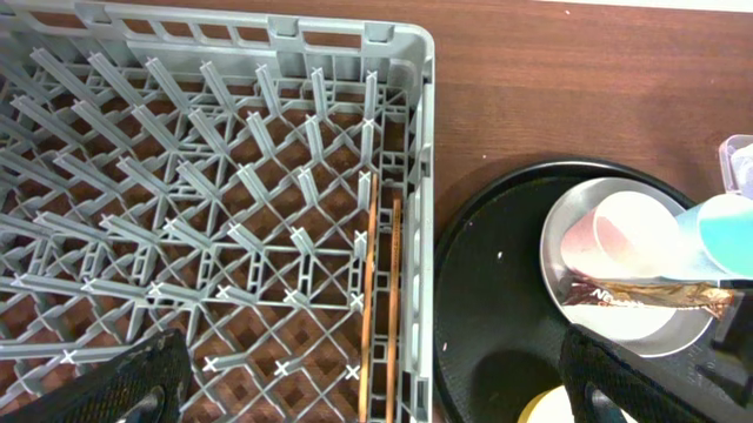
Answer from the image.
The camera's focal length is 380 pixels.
Input: Is the separation between the dishwasher rack located at (425, 176) and the tool tip below 400 mm? Answer yes or no.
Output: Yes.
